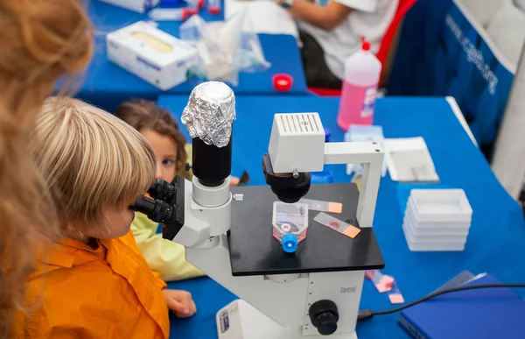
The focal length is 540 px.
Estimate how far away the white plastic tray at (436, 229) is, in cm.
137.4
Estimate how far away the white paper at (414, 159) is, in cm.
167.9
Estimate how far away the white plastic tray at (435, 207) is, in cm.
142.9
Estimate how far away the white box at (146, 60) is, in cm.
200.4
